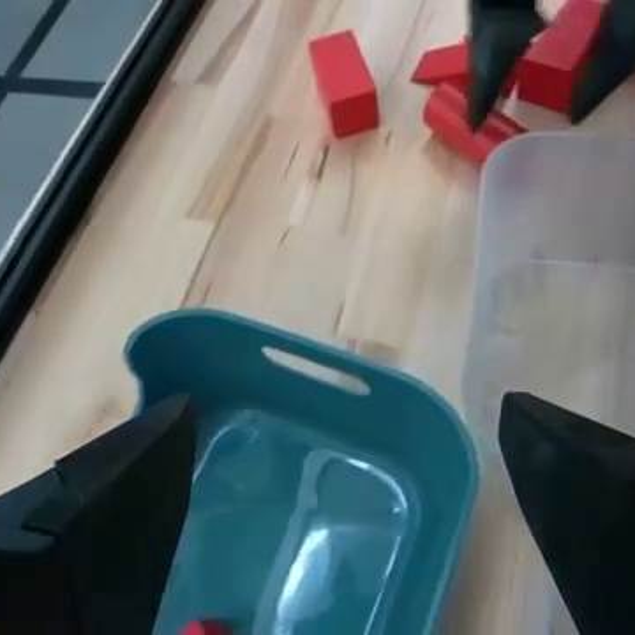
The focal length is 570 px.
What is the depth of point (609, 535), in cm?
7.5
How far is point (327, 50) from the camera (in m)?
0.366
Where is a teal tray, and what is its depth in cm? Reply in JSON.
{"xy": [334, 487], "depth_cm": 26.1}
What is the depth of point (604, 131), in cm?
32.5
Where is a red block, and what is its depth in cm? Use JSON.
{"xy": [346, 87], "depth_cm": 34.7}
